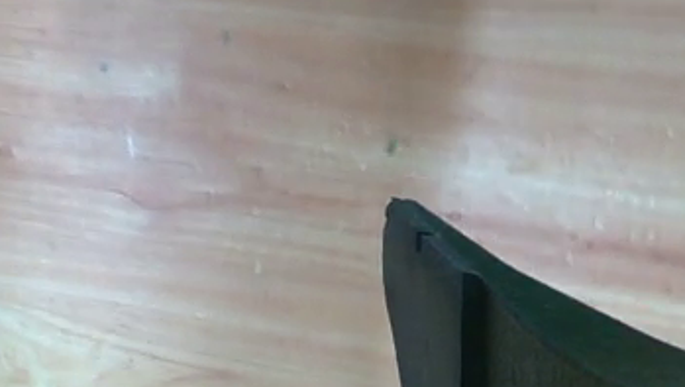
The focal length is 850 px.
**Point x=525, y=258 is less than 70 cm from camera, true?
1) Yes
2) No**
1

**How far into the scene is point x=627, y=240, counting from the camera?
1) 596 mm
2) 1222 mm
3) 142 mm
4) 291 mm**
4

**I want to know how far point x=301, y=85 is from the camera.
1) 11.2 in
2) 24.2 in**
1

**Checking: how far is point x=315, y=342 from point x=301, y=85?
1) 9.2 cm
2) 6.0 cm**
1

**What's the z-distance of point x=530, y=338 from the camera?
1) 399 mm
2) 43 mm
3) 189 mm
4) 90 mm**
4

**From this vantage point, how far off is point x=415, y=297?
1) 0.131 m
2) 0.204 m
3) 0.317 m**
1

